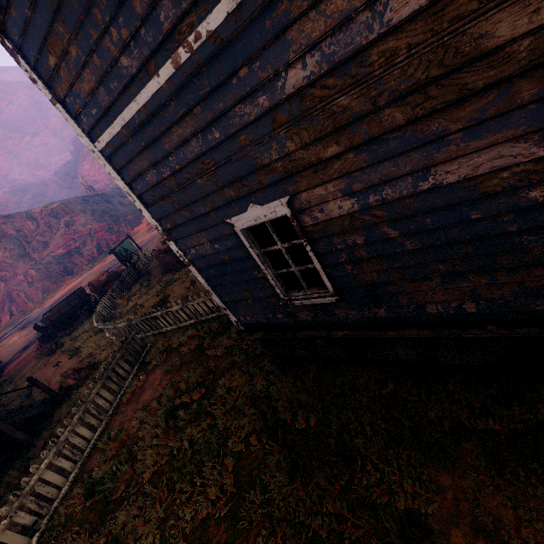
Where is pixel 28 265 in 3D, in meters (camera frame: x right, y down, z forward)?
(-35.34, -0.93, 39.47)

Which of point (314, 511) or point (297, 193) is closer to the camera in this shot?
point (297, 193)

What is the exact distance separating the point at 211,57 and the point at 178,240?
8.91 ft

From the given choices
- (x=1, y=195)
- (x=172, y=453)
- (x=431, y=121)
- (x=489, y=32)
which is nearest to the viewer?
(x=489, y=32)

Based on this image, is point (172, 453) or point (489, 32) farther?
point (172, 453)

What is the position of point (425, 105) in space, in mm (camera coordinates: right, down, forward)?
(1218, -1320, 2160)

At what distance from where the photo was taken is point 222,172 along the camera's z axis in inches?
131

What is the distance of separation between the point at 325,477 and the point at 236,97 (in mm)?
5009

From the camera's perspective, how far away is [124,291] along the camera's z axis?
16969 mm

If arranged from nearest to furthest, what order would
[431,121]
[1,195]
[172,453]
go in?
1. [431,121]
2. [172,453]
3. [1,195]

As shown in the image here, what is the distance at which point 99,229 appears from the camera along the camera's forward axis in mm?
42625

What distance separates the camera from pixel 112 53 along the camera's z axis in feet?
9.47

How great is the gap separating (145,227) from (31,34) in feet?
128

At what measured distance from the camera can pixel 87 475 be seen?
6.18 meters

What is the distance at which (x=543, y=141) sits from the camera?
2.03 meters

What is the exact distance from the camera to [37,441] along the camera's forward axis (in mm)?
8484

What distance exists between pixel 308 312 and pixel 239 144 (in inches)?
108

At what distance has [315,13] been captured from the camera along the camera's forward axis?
2.06 m

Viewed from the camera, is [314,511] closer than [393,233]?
No

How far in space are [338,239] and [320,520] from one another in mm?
3651

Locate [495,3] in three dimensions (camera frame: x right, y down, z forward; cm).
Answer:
(141, -169, 171)

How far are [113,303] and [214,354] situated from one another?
36.2ft

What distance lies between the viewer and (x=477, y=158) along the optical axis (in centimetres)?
226
